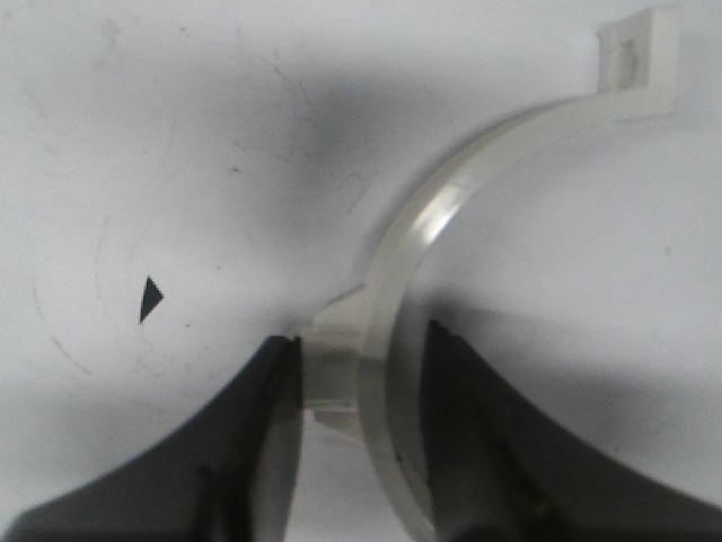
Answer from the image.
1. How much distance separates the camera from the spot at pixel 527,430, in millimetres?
80
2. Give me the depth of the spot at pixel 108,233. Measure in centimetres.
12.7
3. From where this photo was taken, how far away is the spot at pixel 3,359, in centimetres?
12.9
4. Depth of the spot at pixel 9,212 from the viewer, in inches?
4.9
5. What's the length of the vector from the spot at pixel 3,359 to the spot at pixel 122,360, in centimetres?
2.7
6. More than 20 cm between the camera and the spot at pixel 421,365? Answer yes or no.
no
